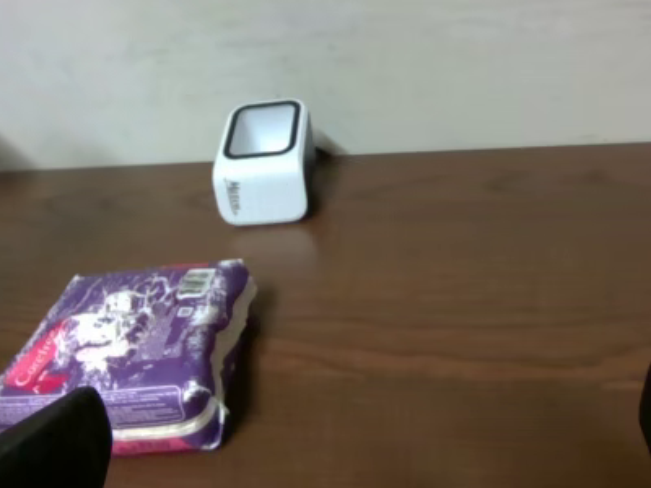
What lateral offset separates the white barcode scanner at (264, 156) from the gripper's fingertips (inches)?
left: 3.6 inches
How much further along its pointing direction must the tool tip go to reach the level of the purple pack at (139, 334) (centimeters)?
~17.5 centimeters
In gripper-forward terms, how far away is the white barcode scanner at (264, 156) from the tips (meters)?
~0.405 meters
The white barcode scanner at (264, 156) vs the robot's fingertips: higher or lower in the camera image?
higher
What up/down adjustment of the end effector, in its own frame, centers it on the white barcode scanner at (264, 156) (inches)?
down: 2.9 inches
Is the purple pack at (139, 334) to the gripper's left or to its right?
left
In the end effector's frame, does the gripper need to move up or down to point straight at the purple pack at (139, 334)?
down
